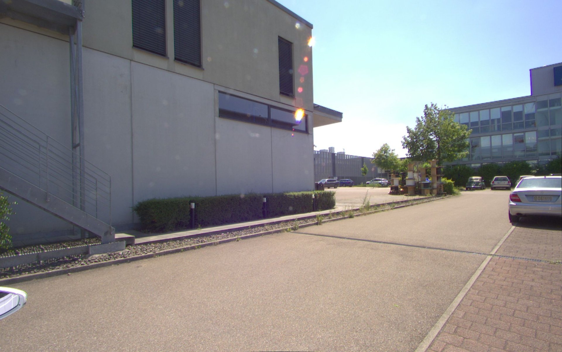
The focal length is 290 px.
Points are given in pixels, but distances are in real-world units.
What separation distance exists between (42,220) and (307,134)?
35.6 feet

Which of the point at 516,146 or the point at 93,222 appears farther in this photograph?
the point at 516,146

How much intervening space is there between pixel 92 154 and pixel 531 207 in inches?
492

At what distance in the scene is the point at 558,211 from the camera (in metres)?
8.05

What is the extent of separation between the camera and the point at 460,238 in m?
7.04

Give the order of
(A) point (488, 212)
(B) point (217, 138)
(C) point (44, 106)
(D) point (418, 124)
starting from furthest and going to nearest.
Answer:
1. (D) point (418, 124)
2. (A) point (488, 212)
3. (B) point (217, 138)
4. (C) point (44, 106)

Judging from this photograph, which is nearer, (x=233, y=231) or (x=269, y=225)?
(x=233, y=231)

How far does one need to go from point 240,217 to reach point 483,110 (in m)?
43.9

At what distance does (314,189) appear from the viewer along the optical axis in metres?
14.8

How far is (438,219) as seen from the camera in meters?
10.6

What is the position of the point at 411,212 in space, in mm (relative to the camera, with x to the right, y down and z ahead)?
(6106, 1392, 13511)

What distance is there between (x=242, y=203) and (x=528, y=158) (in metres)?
43.2

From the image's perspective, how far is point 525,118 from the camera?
37.4m

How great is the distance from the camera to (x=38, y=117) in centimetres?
696

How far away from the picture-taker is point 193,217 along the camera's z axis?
851cm

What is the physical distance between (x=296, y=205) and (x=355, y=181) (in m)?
52.7

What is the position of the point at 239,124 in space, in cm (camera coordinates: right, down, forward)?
(-163, -217, 1136)

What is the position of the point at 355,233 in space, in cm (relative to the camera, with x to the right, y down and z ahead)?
(211, 143, 816)

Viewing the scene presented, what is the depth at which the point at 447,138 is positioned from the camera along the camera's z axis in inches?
1325

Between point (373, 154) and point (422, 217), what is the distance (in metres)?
37.7

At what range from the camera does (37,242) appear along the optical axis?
6.12 m

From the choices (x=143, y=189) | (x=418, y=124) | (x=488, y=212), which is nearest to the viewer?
(x=143, y=189)
